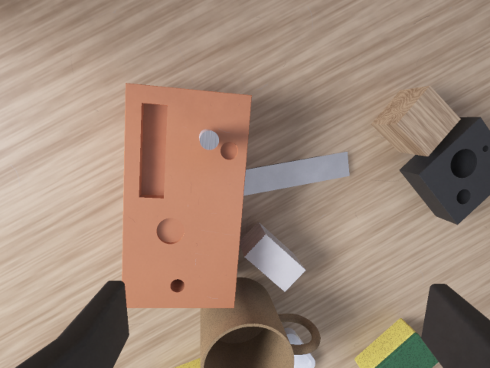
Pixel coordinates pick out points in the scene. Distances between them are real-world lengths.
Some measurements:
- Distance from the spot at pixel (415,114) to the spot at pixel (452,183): 10.5 cm
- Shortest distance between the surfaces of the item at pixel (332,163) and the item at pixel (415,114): 4.5 cm
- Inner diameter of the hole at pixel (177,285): 1.4 cm
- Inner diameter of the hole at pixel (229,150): 1.7 cm
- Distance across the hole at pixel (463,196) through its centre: 1.9 cm
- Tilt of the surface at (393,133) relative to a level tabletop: 90 degrees
